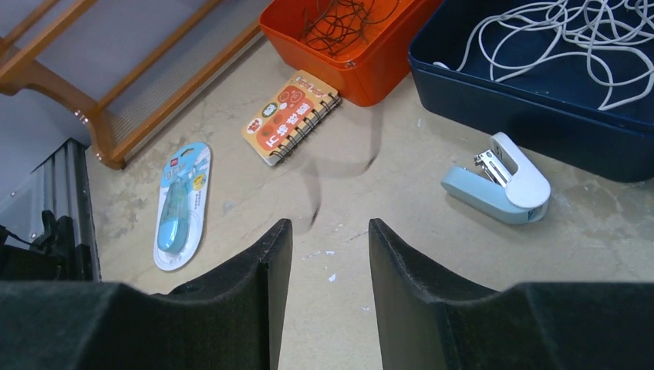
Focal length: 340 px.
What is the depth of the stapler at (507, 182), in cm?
21.9
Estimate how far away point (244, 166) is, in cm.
37.7
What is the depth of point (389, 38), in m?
0.29
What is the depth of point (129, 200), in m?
0.44
